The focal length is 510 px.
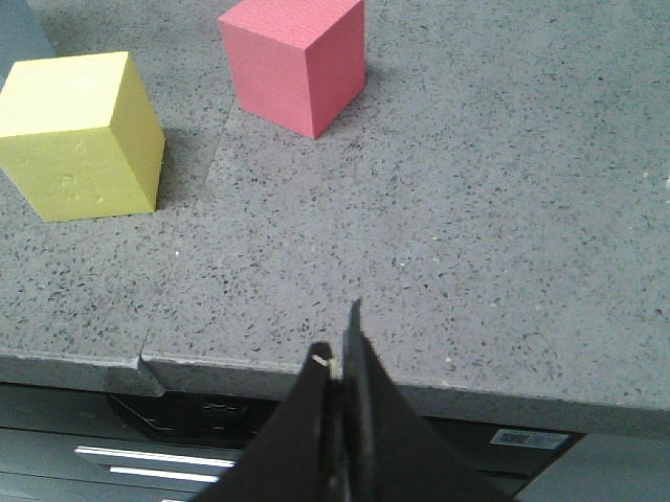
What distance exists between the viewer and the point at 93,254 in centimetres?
27.0

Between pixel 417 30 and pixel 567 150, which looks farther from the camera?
pixel 417 30

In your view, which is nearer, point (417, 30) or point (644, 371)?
point (644, 371)

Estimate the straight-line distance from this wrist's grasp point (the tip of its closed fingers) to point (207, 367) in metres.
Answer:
0.13

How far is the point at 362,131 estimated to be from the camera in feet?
1.04

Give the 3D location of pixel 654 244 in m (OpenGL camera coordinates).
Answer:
(0.160, -0.003, -0.258)

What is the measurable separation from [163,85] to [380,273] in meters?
0.21

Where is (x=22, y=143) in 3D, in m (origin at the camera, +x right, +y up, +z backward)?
(-0.143, 0.044, -0.240)

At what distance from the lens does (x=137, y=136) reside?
27.0 cm

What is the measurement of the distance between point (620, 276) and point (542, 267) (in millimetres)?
35

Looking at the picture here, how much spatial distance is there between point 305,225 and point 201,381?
0.307 feet

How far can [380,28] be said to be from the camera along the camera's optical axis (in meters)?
0.39

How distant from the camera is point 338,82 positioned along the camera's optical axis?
30.9cm

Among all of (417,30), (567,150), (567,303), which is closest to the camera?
(567,303)

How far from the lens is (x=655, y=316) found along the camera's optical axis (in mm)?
234

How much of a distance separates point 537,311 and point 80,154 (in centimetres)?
22.7

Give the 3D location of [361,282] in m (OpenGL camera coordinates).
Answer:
(0.015, -0.022, -0.252)

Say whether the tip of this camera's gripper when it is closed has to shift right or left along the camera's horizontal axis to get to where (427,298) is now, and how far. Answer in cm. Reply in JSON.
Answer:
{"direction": "right", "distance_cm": 4.3}

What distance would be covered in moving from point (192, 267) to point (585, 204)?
8.21 inches

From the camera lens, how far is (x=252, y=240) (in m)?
0.27

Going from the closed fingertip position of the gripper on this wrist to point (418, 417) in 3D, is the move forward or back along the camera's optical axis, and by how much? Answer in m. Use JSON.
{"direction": "back", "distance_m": 0.036}

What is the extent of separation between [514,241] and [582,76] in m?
0.15

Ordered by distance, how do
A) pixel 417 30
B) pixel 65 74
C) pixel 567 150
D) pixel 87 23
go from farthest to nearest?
pixel 87 23 → pixel 417 30 → pixel 567 150 → pixel 65 74

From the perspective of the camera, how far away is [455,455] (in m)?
0.07

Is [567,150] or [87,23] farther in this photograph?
[87,23]

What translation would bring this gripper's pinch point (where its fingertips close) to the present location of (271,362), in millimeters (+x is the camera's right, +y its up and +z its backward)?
(-30, -23, -113)

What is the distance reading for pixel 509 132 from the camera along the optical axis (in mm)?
311
